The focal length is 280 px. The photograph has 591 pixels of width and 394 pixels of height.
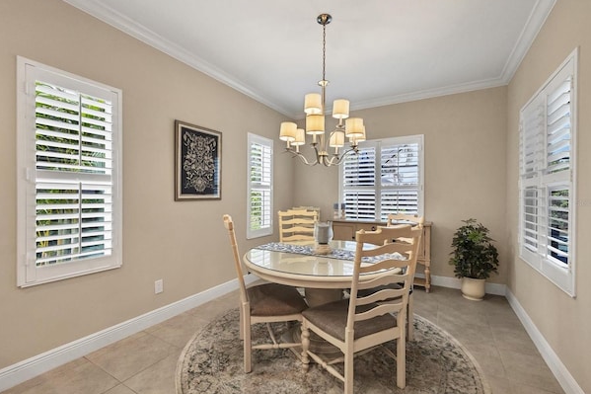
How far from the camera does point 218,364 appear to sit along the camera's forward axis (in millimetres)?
2041

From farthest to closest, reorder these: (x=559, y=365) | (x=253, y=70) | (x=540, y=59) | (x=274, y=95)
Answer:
(x=274, y=95), (x=253, y=70), (x=540, y=59), (x=559, y=365)

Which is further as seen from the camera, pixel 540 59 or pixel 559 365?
pixel 540 59

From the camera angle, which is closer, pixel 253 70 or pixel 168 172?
pixel 168 172

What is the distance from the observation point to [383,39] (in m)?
2.71

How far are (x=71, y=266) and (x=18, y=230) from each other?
1.40 feet

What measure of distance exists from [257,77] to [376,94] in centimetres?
177

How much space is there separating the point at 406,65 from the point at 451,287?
2.94 metres

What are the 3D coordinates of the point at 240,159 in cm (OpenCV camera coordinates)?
(-75, -51, 383)

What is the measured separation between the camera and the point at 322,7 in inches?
88.9

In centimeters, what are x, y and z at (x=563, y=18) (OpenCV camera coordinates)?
(185, -123, 196)

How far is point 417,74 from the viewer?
347 cm

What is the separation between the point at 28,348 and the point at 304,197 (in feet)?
12.5

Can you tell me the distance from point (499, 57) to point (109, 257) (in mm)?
4336

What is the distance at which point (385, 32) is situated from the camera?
2.59 meters

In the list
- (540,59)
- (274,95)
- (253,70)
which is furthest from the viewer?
(274,95)

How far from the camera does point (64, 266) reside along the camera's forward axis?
6.82ft

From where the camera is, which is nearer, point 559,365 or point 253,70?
point 559,365

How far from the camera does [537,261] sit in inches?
93.6

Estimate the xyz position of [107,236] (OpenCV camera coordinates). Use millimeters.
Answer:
(-1576, 332, 2337)

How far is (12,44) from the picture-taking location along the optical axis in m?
1.85

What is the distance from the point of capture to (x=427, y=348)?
2.29 metres

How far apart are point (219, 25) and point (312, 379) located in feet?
9.64
